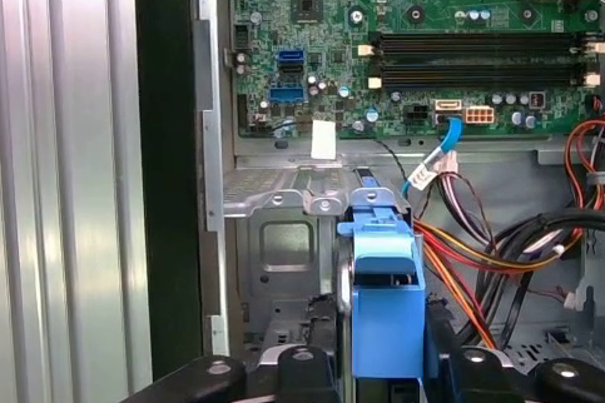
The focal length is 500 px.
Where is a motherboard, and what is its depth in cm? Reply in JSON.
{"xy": [386, 21], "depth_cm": 33.3}
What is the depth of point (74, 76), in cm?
34.7
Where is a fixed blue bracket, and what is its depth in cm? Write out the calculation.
Pixel: (388, 288)
Opposite edges: (352, 289), (424, 282)
Size in pixels = √((424 - 352)² + (289 - 282)²) = 72 px
Physical size ≈ 2.1 cm
Distance = focal length · physical size / size in pixels = 500 · 2.1 / 72 = 14.6 cm
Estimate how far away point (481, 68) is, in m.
0.331
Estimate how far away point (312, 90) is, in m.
0.328
